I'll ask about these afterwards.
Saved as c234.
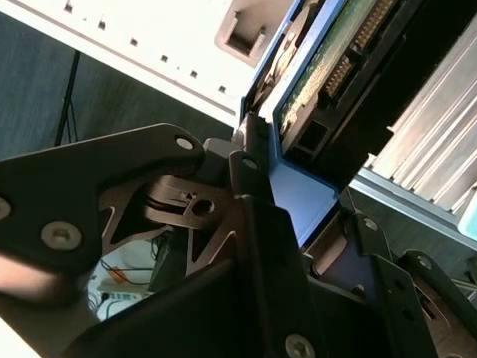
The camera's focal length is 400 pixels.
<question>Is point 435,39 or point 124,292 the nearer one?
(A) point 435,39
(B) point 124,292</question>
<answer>A</answer>
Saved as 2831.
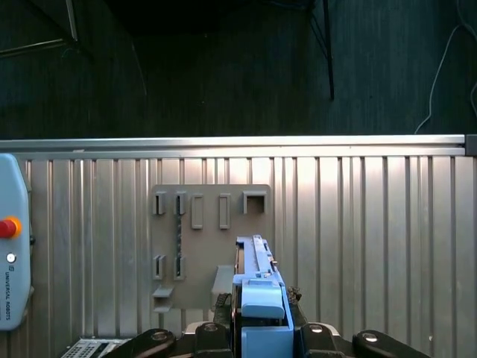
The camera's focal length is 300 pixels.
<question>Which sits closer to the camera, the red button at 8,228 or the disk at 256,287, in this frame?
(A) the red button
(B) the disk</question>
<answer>B</answer>
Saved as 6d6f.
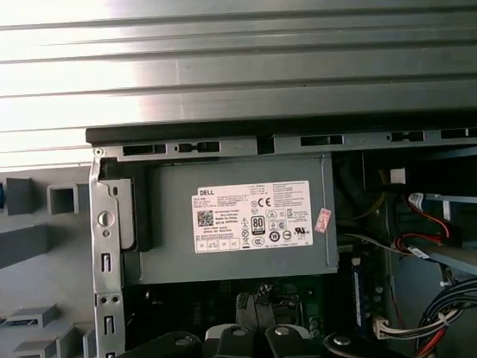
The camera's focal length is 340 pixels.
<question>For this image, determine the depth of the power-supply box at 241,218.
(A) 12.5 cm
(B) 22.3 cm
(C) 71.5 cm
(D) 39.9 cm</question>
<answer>B</answer>
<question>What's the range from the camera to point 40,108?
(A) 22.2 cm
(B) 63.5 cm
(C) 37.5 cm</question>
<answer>C</answer>
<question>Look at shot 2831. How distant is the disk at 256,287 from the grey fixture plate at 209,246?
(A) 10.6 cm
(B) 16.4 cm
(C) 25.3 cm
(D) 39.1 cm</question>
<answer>D</answer>
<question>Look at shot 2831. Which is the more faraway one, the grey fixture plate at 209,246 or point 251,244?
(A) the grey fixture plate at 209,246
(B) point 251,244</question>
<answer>A</answer>
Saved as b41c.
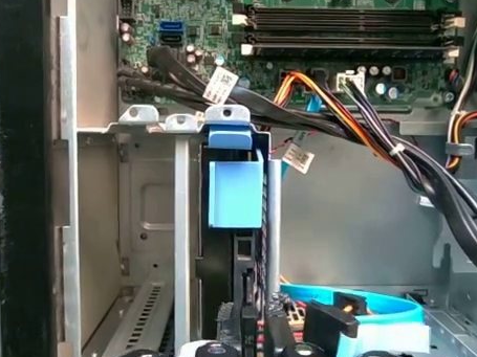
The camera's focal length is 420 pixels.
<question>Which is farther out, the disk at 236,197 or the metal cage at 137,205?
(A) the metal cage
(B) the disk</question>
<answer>A</answer>
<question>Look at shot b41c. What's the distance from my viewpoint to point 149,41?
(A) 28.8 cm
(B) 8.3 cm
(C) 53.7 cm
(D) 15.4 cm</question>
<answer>A</answer>
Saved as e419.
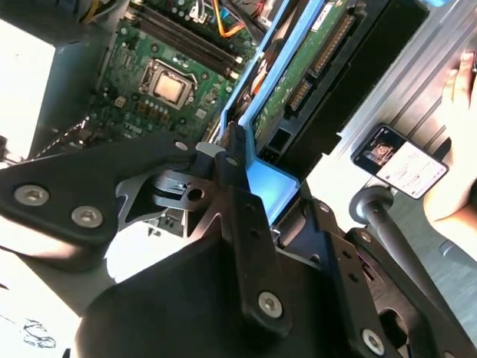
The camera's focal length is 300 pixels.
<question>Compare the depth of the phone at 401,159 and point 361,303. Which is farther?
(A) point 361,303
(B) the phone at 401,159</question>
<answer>B</answer>
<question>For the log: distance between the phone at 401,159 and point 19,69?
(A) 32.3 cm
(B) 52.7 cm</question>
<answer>B</answer>
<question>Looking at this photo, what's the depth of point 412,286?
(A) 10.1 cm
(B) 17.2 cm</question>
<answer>A</answer>
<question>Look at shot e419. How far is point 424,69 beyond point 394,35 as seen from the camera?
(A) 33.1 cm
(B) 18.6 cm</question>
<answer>A</answer>
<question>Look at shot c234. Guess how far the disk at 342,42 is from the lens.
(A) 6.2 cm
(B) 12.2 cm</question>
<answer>B</answer>
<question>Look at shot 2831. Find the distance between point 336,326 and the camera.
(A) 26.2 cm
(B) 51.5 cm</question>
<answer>B</answer>
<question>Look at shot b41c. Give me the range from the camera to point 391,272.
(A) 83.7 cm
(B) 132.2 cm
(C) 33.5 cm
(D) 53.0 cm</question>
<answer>C</answer>
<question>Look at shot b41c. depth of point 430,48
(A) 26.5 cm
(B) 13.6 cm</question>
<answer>A</answer>
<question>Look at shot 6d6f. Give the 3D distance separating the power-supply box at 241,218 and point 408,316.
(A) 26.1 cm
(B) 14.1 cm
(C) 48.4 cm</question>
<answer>A</answer>
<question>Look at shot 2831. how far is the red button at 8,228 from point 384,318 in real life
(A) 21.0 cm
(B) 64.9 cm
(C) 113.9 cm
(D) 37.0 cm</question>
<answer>B</answer>
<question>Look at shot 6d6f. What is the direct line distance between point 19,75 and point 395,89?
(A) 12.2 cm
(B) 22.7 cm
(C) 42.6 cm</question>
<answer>C</answer>
